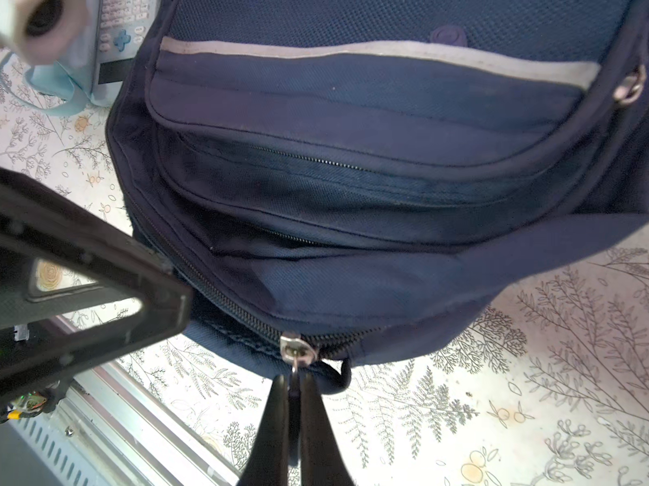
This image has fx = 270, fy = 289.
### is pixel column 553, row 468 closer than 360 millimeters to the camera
Yes

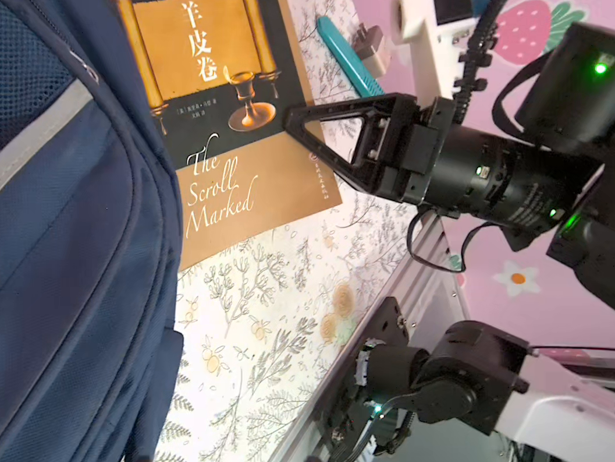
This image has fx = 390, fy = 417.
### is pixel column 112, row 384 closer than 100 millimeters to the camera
No

